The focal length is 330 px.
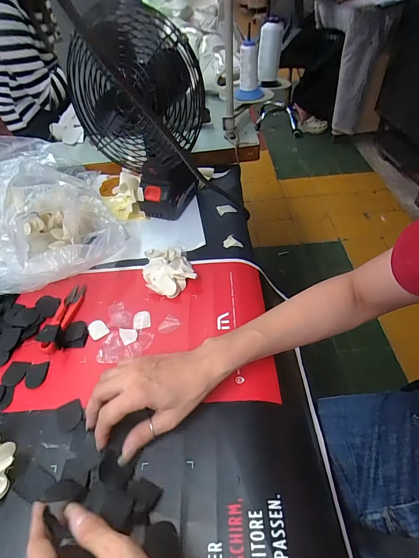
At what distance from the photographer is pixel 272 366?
393mm

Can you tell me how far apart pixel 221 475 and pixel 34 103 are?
1185 mm

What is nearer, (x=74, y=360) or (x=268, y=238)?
(x=74, y=360)

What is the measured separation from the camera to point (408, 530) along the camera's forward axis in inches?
13.48

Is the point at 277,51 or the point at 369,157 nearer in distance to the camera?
the point at 277,51

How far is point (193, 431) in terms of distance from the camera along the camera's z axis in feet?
1.15

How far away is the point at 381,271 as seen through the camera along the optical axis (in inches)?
14.51

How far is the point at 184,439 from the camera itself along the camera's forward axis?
0.34 metres

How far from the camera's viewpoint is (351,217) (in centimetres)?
162.2

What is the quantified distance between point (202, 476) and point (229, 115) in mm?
674

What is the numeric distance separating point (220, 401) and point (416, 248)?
0.25 m

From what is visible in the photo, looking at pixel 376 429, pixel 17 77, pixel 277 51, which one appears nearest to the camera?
pixel 376 429

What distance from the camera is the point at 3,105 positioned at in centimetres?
107.0

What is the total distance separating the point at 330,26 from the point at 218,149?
167.8 centimetres

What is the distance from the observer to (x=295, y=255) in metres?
1.54

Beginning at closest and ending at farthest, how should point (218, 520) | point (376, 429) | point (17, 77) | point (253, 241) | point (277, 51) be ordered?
point (218, 520), point (376, 429), point (277, 51), point (17, 77), point (253, 241)

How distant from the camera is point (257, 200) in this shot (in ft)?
6.08

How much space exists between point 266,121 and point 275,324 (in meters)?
2.29

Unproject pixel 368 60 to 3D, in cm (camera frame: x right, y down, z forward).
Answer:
(81.6, -112.1, 168.0)

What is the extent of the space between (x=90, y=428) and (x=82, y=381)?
0.07 m

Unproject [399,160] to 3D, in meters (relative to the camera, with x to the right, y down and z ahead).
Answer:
(1.020, -0.634, 1.761)

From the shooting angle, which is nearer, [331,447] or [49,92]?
[331,447]

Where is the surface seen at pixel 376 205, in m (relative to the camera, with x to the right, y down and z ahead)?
(0.840, -0.369, 1.651)
